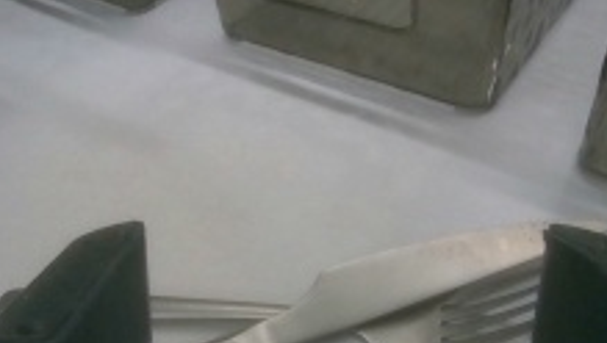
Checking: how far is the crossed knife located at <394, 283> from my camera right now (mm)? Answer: The distance between the lens and the crossed knife located at <394, 283> is 201 mm.
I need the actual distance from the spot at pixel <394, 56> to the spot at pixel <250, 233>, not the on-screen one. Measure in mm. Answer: The spot at pixel <394, 56> and the spot at pixel <250, 233> sit about 102 mm from each other.
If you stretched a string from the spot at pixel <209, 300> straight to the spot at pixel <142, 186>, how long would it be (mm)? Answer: Measured in 3D, the distance from the spot at pixel <209, 300> to the spot at pixel <142, 186> is 69 mm.
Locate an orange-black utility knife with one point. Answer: I don't see an orange-black utility knife.
